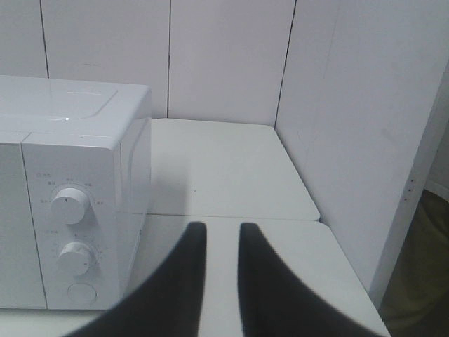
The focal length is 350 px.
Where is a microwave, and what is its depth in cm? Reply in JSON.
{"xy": [71, 211], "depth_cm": 38.0}
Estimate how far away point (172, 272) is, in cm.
8.3
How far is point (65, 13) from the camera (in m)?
0.957
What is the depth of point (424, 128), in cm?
44.7
